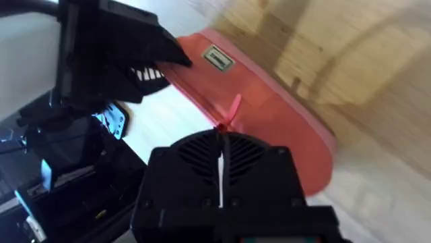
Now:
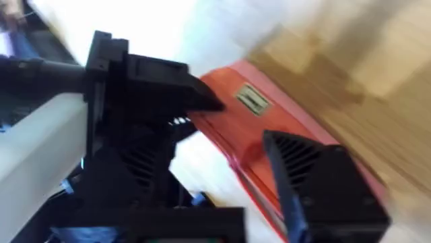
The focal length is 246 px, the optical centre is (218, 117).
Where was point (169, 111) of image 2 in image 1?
[139, 54]
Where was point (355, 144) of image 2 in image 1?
[302, 90]
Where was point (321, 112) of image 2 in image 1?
[273, 66]
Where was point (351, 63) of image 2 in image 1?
[294, 18]
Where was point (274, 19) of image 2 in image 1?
out of view
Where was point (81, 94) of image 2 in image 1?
[54, 17]
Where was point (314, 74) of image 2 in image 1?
[266, 32]
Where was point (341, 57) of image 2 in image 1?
[285, 13]
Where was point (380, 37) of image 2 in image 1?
out of view
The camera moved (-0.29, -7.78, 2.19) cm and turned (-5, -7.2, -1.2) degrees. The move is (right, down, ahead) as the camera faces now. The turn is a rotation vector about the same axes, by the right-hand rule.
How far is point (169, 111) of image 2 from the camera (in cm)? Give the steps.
In image 1: (139, 54)
Lens distortion: small
Corrected for the turn = (139, 54) rotated by (5, 7.2, 1.2) degrees = (172, 32)
Parallax in y = 32 - 111 = -79 px
Pixels from centre = 32 - 117 = -85 px
Depth = (focal length · move down - pixels from centre · move ahead) / parallax = (246 · (-7.78) - (-85) · 2.19) / (-79) = (-1913.88 - (-186.15)) / (-79) = -1727.73 / (-79) = 21.9 cm
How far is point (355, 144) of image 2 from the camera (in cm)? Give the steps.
In image 1: (302, 90)
Lens distortion: small
Corrected for the turn = (302, 90) rotated by (5, 7.2, 1.2) degrees = (341, 68)
Parallax in y = 68 - 144 = -76 px
Pixels from centre = 68 - 117 = -49 px
Depth = (focal length · move down - pixels from centre · move ahead) / parallax = (246 · (-7.78) - (-49) · 2.19) / (-76) = (-1913.88 - (-107.31)) / (-76) = -1806.57 / (-76) = 23.8 cm
